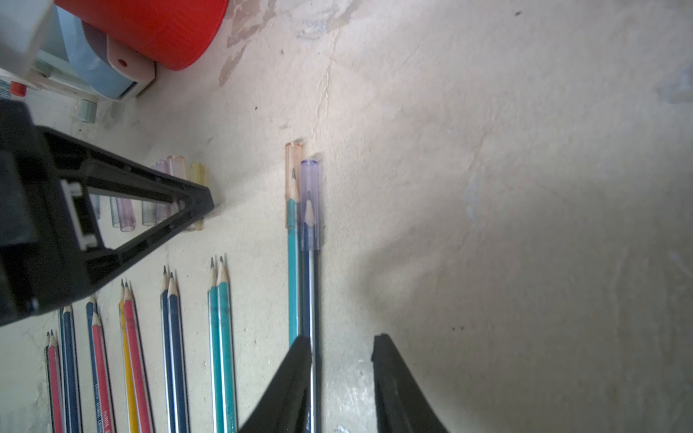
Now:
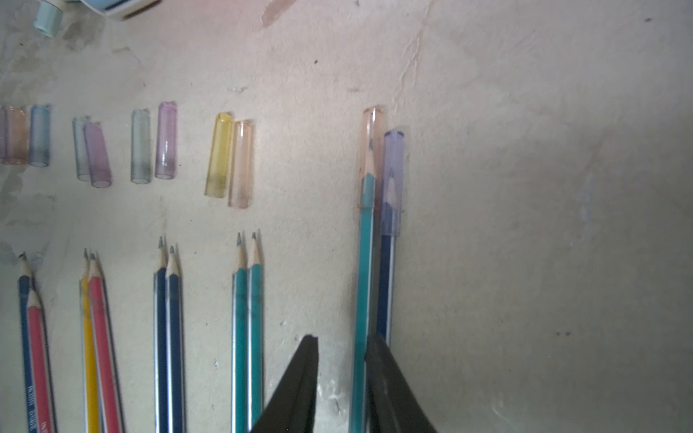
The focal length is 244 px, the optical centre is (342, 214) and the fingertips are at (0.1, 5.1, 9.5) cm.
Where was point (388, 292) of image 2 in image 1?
[310, 299]
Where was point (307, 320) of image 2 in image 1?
[262, 326]
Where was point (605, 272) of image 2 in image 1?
[492, 267]
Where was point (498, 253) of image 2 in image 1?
[400, 256]
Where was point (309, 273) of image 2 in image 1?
[261, 286]
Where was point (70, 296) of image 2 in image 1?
[115, 315]
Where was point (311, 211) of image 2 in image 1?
[260, 234]
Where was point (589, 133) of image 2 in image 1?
[471, 134]
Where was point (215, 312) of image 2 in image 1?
[202, 322]
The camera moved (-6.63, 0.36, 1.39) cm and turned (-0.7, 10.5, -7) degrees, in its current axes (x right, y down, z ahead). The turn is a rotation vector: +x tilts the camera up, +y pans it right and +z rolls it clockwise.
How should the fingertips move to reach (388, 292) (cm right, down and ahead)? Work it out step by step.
Same point in image 1: (310, 299)
Lens distortion: small
Corrected for the turn = (310, 299) rotated by (0.7, -10.5, 7) degrees = (253, 292)
Disparity in x = 253 − 388 = -135 px
Pixels from centre = 253 − 342 = -89 px
Depth = (focal length × move right − pixels from centre × move ahead) ÷ disparity = (244 × (-6.63) − (-89) × 1.39) ÷ (-135) = (-1617.72 − (-123.71)) ÷ (-135) = -1494.01 ÷ (-135) = 11.1 cm
Right of the camera ≈ 2.1 cm
Down from the camera ≈ 3.3 cm
Offset = (right, down, depth) − fingertips = (2.1, 3.3, 11.1) − (0.1, 5.1, 9.5) = (2.0, -1.8, 1.6) cm
Between the fingers? no
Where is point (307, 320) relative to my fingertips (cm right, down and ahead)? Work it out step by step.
Same point in image 1: (262, 326)
Lens distortion: small
Corrected for the turn = (262, 326) rotated by (0.7, -10.5, 7) degrees = (195, 318)
Disparity in x = 195 − 307 = -112 px
Pixels from centre = 195 − 342 = -147 px
Depth = (focal length × move right − pixels from centre × move ahead) ÷ disparity = (244 × (-6.63) − (-147) × 1.39) ÷ (-112) = (-1617.72 − (-204.33)) ÷ (-112) = -1413.39 ÷ (-112) = 12.6 cm
Right of the camera ≈ -1.8 cm
Down from the camera ≈ 5.1 cm
Offset = (right, down, depth) − fingertips = (-1.8, 5.1, 12.6) − (0.1, 5.1, 9.5) = (-1.9, 0.0, 3.1) cm
Between the fingers? no
